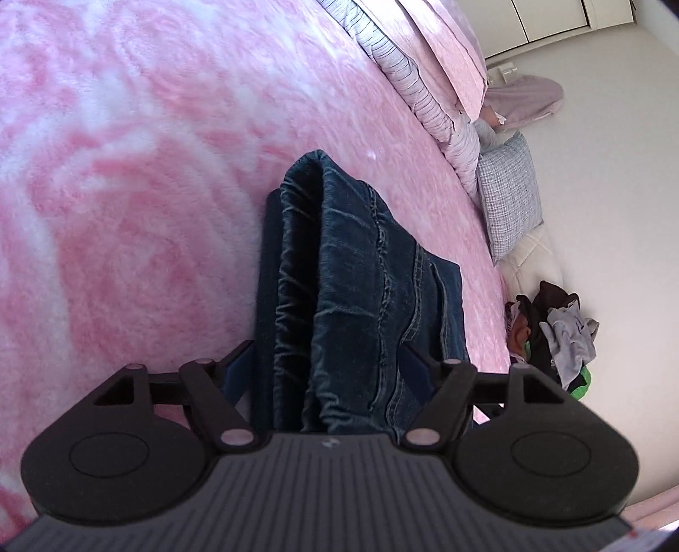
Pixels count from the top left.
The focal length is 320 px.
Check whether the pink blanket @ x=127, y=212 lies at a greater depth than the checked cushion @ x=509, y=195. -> no
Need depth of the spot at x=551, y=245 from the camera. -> 117.2cm
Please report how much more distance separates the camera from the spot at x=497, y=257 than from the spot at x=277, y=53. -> 80.0cm
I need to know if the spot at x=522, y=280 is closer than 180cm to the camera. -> yes
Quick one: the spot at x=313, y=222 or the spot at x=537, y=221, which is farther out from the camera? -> the spot at x=537, y=221
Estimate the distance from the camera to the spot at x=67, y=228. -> 9.1cm
